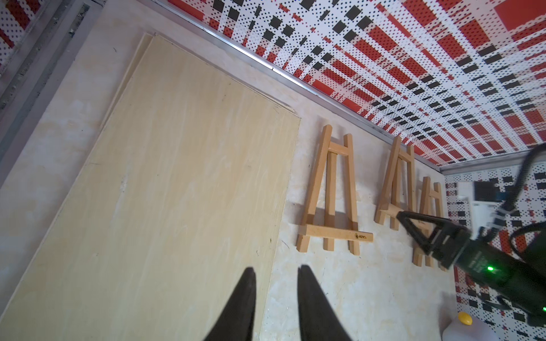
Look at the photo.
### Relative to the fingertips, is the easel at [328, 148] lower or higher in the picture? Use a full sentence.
The easel at [328, 148] is higher in the picture.

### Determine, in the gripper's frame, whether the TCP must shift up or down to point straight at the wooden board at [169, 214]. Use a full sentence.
In the tool frame, the vertical direction toward the wooden board at [169, 214] is down.

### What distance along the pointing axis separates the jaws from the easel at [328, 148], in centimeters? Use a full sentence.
The remaining forward travel before the fingers are even with the easel at [328, 148] is 36.2 centimeters.

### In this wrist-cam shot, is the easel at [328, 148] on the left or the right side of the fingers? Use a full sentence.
To reach the easel at [328, 148], the hand has to go right.

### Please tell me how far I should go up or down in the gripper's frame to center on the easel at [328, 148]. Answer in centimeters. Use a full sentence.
In the tool frame, the vertical correction needed to align with the easel at [328, 148] is 7.7 centimeters down.

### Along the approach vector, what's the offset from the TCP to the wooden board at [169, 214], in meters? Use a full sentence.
The gripper's remaining advance to be level with the wooden board at [169, 214] is 0.168 meters.

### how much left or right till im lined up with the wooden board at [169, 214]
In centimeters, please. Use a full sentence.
The side-to-side move that centers the gripper on the wooden board at [169, 214] is 16.1 centimeters to the left.

